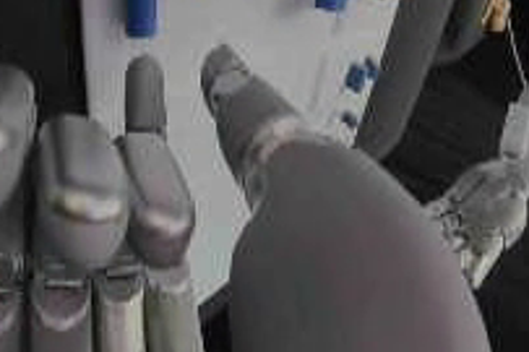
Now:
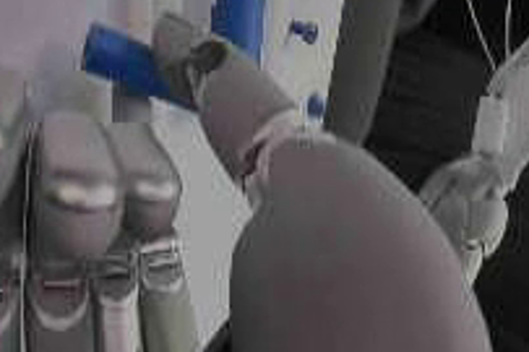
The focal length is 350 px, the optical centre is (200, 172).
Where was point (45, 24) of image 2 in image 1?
out of view
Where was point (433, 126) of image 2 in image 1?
[456, 166]
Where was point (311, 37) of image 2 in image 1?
out of view
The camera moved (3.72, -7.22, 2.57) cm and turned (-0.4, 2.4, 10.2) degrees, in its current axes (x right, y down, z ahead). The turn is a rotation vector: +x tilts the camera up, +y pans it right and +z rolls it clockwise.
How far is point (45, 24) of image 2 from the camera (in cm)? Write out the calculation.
In image 1: out of view, so can't triangulate
Depth by eye ~ 11.3 cm
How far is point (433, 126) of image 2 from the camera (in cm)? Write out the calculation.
In image 1: (456, 166)
Lens distortion: too large to triangulate
Depth by eye ~ 151.5 cm
